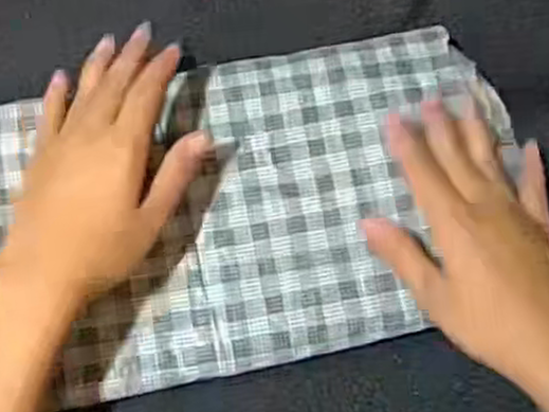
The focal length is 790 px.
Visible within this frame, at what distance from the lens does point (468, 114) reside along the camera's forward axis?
457 mm

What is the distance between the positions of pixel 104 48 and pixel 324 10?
15.4 centimetres

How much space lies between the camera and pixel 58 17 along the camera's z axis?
1.668ft

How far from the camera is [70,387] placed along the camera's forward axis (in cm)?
42.1

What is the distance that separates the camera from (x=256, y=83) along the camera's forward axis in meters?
0.47

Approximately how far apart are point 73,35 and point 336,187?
0.20 meters

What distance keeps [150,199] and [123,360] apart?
94mm

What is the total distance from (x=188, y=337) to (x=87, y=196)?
10.0 centimetres

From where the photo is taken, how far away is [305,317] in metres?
0.43

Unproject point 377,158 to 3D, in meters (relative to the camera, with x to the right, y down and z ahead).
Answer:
(0.059, -0.027, 0.456)

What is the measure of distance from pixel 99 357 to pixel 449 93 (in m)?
0.25

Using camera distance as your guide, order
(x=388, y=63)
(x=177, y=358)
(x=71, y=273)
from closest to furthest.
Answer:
(x=71, y=273) → (x=177, y=358) → (x=388, y=63)

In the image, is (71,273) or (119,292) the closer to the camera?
(71,273)

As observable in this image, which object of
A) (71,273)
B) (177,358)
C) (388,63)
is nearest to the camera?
(71,273)

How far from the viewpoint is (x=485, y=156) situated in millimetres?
441

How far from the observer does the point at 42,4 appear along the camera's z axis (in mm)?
507

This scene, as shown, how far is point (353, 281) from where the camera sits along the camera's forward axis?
0.44 m

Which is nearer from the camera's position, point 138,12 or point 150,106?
point 150,106

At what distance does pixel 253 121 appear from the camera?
460 mm

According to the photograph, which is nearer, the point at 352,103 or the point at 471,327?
the point at 471,327

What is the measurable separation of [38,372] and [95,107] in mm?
140

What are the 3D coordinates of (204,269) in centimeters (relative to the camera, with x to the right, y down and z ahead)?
(-3.9, 3.6, 43.9)

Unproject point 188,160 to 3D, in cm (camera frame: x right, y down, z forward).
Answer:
(-4.6, -2.4, 42.1)
